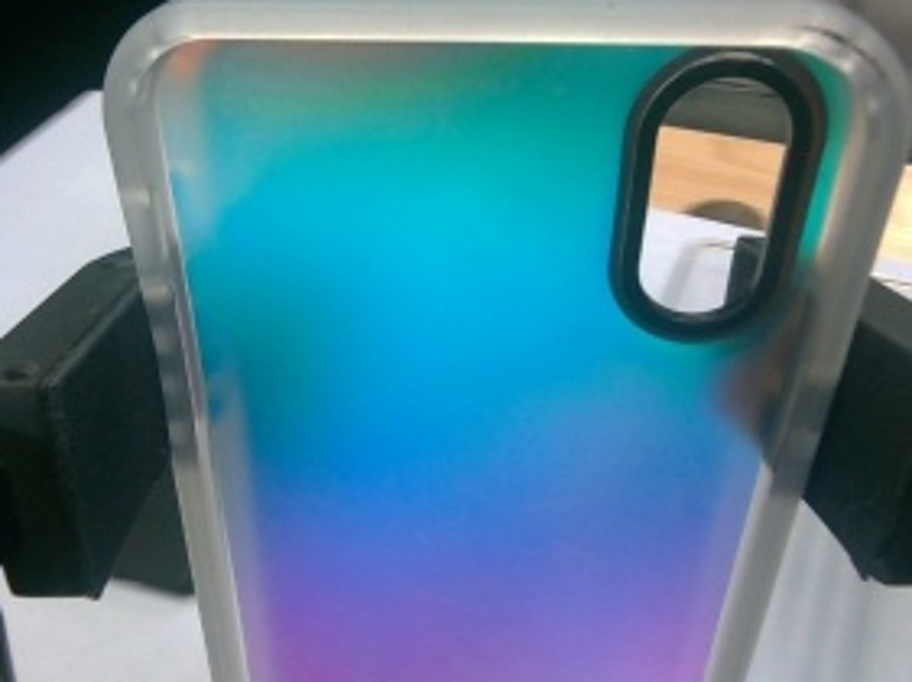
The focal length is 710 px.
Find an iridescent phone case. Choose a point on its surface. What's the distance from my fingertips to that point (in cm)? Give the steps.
Where the fingertips would meet: at (460, 336), depth: about 11.2 cm
Iridescent phone case: at (481, 394), depth: about 8.0 cm
Forward = object depth - fingertip depth = 8.0 - 11.2 = -3.2 cm
Right of the fingertips: about 0.0 cm
Down from the fingertips: about 0.5 cm
Distance = sqrt(forward^2 + right^2 + down^2) = sqrt((-3.2)^2 + 0.0^2 + 0.5^2) = 3.2 cm
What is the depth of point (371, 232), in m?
0.073
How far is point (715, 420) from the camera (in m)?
0.080
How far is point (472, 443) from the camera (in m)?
0.083
